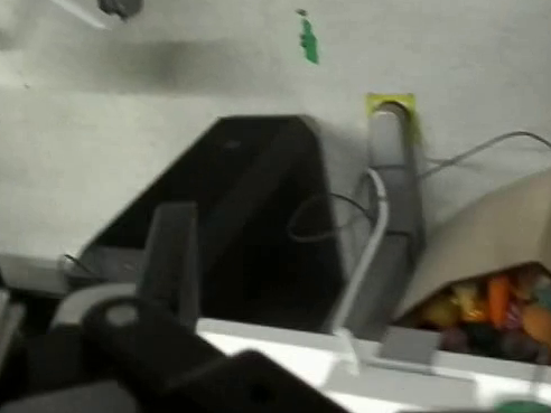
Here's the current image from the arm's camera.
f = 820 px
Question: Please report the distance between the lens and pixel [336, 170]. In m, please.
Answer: Approx. 1.444m.

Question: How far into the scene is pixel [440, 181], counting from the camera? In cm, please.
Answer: Approx. 136.9cm.

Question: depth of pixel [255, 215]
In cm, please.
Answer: Approx. 120.7cm.

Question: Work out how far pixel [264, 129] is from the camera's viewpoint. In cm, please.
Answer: Approx. 136.6cm.

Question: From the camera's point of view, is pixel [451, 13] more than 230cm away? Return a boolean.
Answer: False

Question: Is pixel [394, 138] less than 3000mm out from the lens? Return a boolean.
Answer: True

